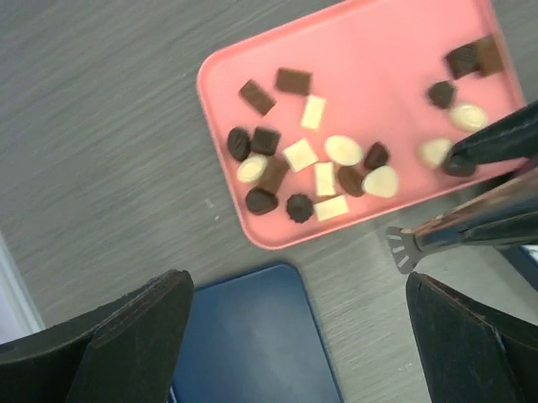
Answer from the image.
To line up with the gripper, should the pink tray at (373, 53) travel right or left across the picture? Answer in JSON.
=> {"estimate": "left"}
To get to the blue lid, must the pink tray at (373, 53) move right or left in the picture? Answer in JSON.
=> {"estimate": "left"}
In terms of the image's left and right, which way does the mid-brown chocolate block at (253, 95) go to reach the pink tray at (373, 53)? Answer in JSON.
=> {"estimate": "right"}
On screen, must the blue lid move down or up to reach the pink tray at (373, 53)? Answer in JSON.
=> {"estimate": "up"}
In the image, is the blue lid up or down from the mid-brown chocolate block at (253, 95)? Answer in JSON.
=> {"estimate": "down"}
